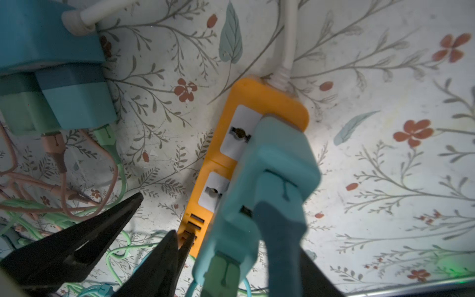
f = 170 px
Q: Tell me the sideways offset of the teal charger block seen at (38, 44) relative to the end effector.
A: 109 mm to the left.
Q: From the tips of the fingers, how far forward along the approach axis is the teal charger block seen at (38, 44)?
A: 44 mm.
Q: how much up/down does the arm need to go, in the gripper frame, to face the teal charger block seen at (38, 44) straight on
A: 94 mm up.
